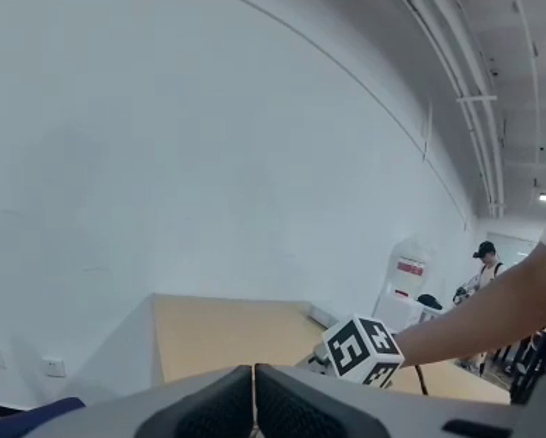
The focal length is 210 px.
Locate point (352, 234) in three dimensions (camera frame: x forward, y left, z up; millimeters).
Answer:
(1292, -493, -87)

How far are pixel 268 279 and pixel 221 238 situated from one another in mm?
311

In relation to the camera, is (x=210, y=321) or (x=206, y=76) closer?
(x=210, y=321)

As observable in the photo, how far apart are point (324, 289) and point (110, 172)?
1.193 m

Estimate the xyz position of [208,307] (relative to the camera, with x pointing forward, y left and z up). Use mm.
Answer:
(708, 232, -323)

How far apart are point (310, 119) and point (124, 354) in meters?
1.381

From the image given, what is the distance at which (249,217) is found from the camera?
90.9 centimetres

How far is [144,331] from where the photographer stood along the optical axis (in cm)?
67.2

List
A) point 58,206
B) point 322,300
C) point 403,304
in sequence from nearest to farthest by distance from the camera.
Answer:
point 58,206 → point 322,300 → point 403,304

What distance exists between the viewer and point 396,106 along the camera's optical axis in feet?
5.005

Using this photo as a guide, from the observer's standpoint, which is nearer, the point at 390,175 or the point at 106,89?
the point at 106,89

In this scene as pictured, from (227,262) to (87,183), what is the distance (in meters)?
0.609

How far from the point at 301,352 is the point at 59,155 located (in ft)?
3.336

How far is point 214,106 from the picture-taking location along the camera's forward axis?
31.40 inches

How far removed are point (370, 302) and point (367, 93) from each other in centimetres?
148.7

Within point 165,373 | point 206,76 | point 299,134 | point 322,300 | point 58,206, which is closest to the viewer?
point 165,373

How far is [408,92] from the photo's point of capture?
165.3 cm

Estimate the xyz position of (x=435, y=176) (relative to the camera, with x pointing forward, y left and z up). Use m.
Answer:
(2.044, -1.736, 0.497)

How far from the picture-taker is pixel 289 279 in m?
1.046

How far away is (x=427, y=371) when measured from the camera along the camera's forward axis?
1.776 ft

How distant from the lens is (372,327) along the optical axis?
0.238 metres

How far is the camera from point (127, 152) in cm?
63.7

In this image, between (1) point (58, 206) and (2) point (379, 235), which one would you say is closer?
(1) point (58, 206)
